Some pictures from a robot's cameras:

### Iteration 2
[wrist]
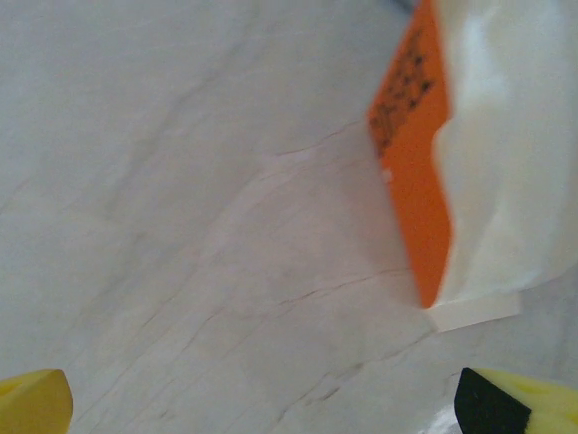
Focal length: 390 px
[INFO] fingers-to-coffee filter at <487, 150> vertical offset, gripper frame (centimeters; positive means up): +4.2
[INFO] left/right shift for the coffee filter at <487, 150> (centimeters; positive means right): +7.6

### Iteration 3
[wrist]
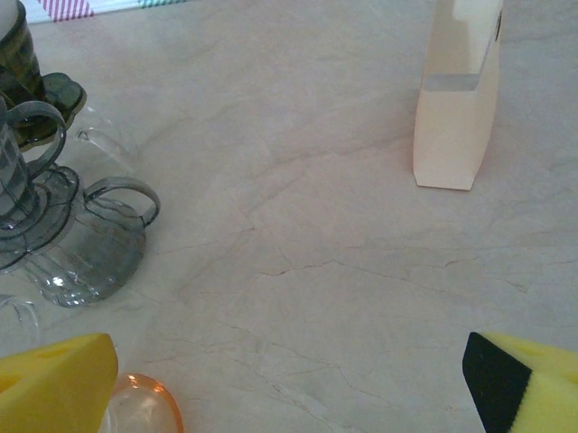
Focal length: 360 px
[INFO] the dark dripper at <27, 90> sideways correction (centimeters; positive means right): -19.7
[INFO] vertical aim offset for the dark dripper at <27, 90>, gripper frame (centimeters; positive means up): +4.2
